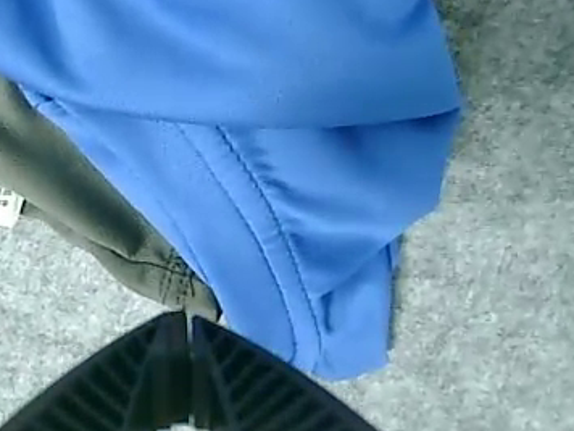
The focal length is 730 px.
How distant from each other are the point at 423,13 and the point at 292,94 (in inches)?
1.51

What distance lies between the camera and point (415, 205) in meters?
0.198

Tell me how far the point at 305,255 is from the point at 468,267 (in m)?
0.060

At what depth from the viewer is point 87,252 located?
9.54 inches

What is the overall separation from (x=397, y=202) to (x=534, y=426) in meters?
0.100

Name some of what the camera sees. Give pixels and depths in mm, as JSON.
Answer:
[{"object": "blue shirt", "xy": [203, 13], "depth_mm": 152}]

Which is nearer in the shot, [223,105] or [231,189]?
[223,105]

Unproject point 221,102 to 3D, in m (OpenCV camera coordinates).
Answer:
(-0.015, -0.025, 0.161)

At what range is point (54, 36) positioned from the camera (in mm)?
161

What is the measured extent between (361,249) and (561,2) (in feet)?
0.299

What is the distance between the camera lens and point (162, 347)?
0.122 metres

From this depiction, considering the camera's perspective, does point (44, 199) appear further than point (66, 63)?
Yes

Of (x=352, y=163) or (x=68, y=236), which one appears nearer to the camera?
(x=352, y=163)

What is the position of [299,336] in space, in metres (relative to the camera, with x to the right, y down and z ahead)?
(0.004, 0.036, 0.217)

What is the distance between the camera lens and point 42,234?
242 mm

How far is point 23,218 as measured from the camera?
241 millimetres

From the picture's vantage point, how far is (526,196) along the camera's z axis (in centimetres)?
22.9

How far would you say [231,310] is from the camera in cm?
20.5
